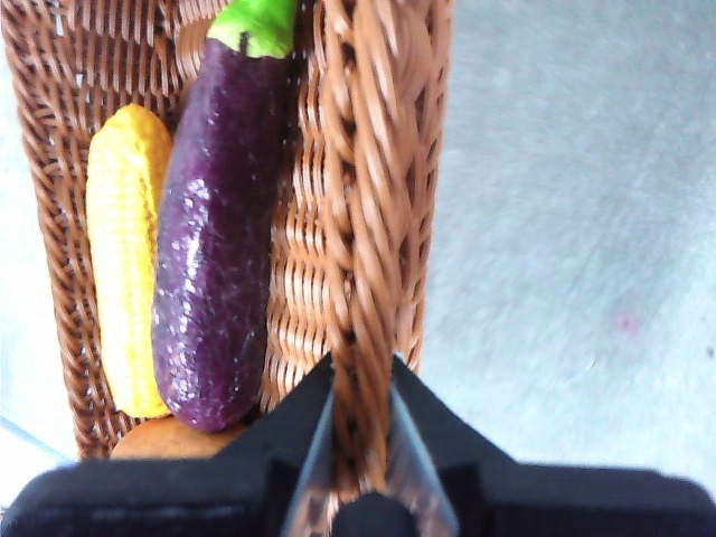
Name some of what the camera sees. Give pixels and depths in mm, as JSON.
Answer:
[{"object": "yellow corn cob", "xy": [126, 256], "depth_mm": 201}, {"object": "brown potato", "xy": [168, 437], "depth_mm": 208}, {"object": "purple vegetable", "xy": [213, 280], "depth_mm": 173}]

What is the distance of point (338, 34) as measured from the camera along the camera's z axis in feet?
0.324

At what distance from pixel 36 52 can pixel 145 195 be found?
82 mm

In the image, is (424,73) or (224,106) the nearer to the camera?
(424,73)

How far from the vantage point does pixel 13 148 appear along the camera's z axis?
455 millimetres

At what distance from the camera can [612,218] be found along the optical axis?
0.832 ft

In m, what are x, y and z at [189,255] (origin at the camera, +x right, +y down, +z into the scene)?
(-0.060, -0.004, 0.171)

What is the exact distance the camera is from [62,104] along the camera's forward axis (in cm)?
21.9

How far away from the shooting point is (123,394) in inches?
8.27

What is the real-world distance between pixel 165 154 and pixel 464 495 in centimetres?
18.8

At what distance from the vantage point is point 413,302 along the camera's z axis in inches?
5.71

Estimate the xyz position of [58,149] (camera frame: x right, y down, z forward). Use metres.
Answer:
(-0.134, -0.051, 0.221)

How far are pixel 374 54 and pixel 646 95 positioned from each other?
20.2cm

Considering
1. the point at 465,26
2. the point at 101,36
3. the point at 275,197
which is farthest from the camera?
the point at 465,26

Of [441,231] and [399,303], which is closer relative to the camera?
[399,303]

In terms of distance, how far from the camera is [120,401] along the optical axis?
21.2cm

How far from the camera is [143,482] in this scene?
0.055m

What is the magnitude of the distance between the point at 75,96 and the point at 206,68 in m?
0.094
